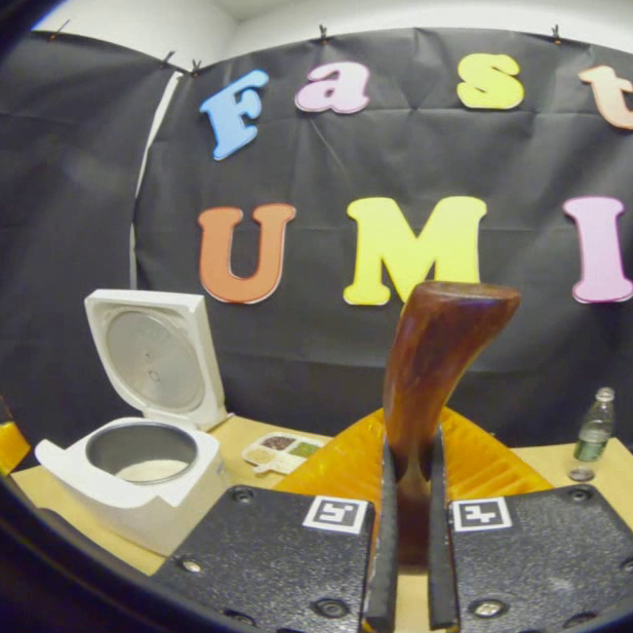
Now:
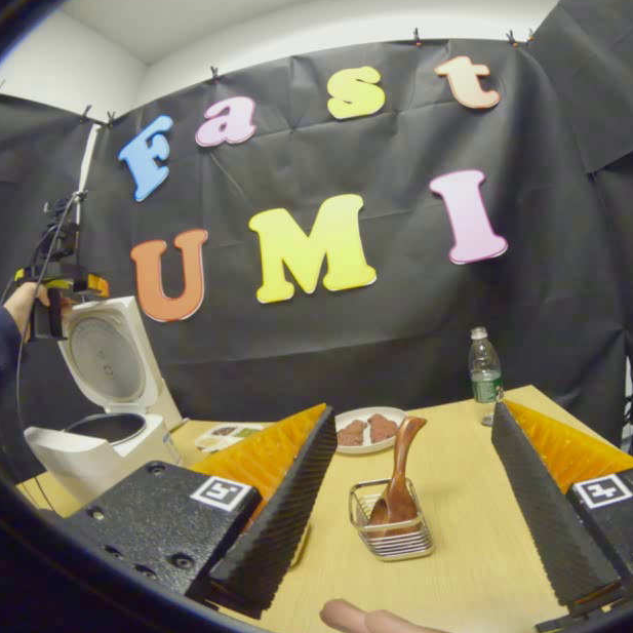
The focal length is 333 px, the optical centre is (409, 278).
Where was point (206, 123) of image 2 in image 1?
[310, 86]
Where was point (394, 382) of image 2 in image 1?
[478, 415]
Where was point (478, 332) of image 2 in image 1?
[604, 393]
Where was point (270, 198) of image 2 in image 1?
[377, 184]
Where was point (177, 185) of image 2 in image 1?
[266, 149]
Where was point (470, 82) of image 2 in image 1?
[614, 97]
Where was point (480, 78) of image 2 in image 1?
[625, 95]
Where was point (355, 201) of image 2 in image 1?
[477, 207]
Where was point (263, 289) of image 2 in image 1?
[352, 288]
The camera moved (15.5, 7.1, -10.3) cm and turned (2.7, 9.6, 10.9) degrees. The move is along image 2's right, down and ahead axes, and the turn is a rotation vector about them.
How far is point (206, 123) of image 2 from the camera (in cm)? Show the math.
Same point in image 1: (310, 86)
Lens distortion: too large to triangulate
Estimated depth ~ 85.3 cm
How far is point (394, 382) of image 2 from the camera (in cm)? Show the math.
Same point in image 1: (478, 415)
Lens distortion: too large to triangulate
Estimated depth ~ 85.4 cm
